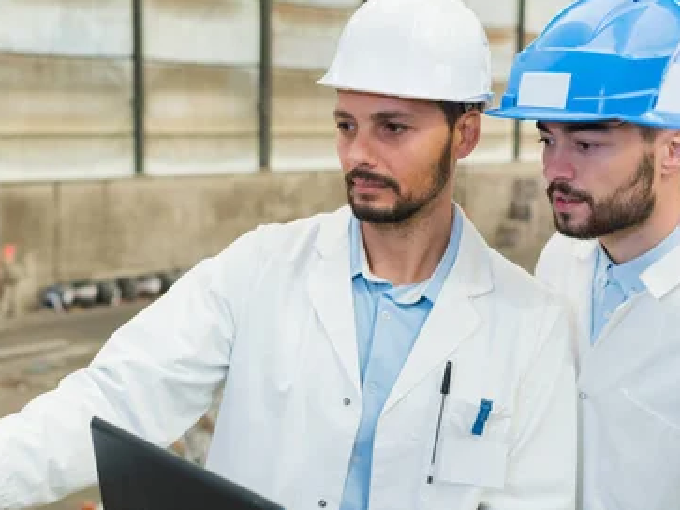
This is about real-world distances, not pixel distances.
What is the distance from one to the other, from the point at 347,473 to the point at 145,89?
10435mm

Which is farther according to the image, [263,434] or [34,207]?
[34,207]

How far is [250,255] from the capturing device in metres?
2.01

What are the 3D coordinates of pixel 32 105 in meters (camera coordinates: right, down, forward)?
(-3.38, -1.64, 10.71)

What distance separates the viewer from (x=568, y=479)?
185 cm

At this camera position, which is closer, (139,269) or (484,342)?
(484,342)

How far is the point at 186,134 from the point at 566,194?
10624 millimetres

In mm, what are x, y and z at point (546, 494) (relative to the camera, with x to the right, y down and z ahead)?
(381, 443, 1837)

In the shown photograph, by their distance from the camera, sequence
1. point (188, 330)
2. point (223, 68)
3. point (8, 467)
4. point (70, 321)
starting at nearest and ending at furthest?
point (8, 467) < point (188, 330) < point (70, 321) < point (223, 68)

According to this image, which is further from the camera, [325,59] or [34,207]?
[325,59]

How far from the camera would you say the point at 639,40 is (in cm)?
209

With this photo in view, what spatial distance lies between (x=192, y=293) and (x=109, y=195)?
381 inches

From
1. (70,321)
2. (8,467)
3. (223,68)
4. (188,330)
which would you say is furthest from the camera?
(223,68)

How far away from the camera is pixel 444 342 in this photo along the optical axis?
73.9 inches

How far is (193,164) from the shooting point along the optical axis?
12510 mm

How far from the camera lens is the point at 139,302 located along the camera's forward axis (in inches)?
452

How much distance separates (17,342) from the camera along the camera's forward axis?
371 inches

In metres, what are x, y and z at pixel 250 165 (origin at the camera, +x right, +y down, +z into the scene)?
(-1.21, -1.19, 13.22)

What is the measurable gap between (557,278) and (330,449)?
0.80 metres

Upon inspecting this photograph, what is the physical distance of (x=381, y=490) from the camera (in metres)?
1.82

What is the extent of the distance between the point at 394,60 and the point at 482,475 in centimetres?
79

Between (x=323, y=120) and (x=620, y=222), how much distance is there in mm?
12215

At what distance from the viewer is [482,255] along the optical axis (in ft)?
6.61
